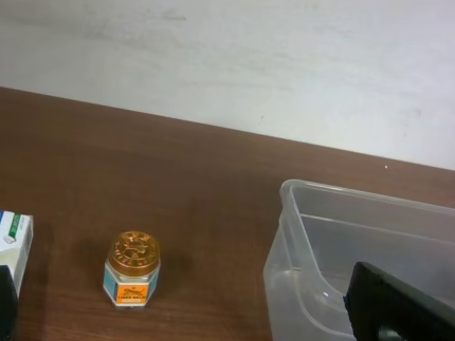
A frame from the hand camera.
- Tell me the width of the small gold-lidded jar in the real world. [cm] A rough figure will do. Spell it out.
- Four centimetres
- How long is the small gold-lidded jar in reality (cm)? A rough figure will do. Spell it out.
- Six centimetres
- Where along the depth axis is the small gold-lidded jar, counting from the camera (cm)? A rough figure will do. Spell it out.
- Twenty-five centimetres
